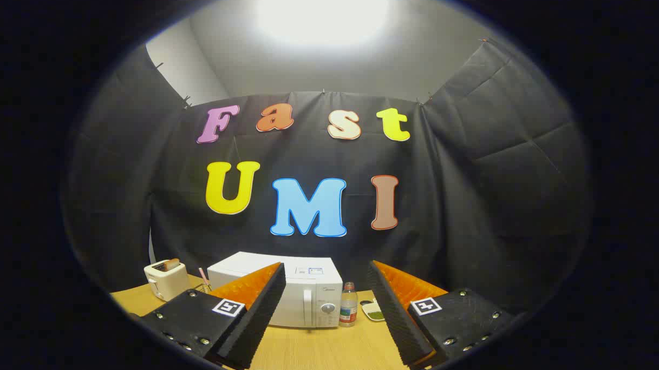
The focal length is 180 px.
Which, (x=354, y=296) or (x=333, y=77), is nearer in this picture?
(x=354, y=296)

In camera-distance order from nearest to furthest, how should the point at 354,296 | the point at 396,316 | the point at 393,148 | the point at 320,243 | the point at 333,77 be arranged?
the point at 396,316, the point at 354,296, the point at 320,243, the point at 393,148, the point at 333,77

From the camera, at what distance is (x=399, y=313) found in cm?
6.5

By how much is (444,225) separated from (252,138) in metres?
1.12

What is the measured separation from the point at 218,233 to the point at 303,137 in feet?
2.32

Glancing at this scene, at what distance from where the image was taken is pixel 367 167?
852 millimetres

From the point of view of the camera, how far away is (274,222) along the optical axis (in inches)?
29.99

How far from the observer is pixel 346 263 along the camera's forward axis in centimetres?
72.5

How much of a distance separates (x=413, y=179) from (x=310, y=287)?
0.75 m

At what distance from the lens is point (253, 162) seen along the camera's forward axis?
841 mm

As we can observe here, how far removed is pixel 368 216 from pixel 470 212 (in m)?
0.48

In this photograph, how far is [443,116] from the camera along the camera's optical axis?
0.80 metres

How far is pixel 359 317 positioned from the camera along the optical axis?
17.86 inches

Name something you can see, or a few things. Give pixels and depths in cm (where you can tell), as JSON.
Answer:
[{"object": "toaster", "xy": [165, 279]}, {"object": "bottle", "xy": [348, 305], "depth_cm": 40.2}, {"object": "wooden table", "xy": [324, 349]}, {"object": "white microwave", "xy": [302, 295], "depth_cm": 37.8}, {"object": "small dish", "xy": [376, 310], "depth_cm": 48.6}]

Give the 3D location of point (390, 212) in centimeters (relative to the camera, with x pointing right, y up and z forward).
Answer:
(28.7, -14.6, 79.7)

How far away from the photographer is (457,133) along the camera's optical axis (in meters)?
0.69

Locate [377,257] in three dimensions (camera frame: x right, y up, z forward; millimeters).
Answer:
(223, -384, 742)

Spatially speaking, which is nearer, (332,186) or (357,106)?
(332,186)
